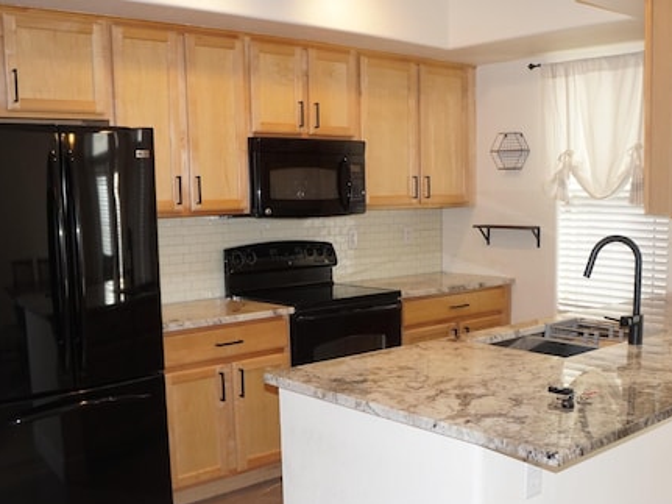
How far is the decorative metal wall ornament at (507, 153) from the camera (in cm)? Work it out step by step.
Endpoints: (489, 151), (530, 151)
Real size: about 25.6 cm
Apparent size = 530 - 489 = 41 px
Focal length: about 830 px
Distance from the camera = focal length * real size / apparent size = 830 * 25.6 / 41 = 518.2 cm
